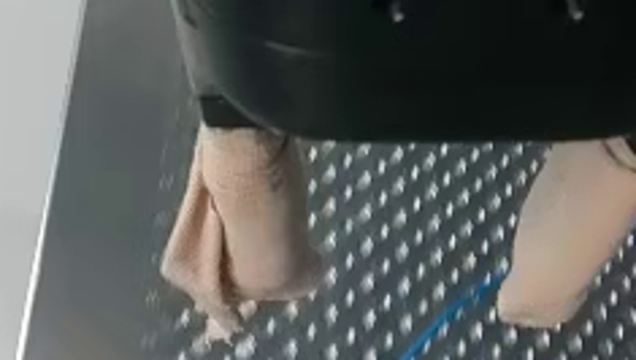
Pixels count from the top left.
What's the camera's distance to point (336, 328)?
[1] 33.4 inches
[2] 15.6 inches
2
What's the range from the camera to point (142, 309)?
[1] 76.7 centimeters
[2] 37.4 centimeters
2
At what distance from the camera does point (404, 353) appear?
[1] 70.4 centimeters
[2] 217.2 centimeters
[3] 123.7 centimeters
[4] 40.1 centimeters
4
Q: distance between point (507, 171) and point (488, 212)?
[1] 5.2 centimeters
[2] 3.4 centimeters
2
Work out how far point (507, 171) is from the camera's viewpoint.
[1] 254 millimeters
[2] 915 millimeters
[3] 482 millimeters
3
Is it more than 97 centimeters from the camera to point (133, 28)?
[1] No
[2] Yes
1
